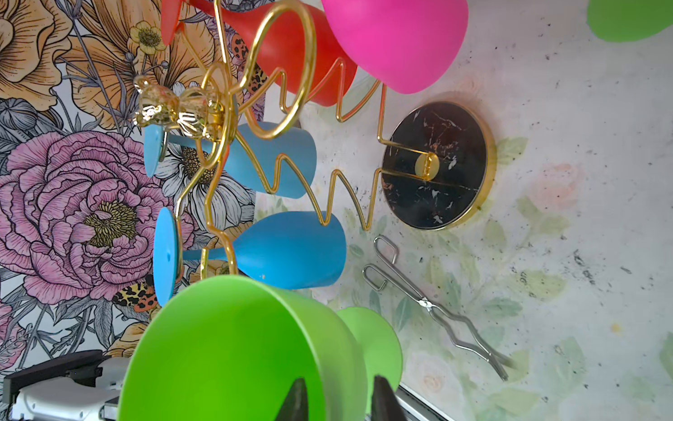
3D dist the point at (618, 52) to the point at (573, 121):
60 mm
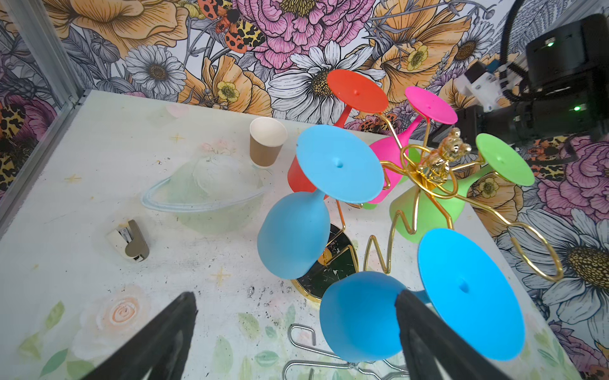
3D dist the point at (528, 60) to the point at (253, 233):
501 mm
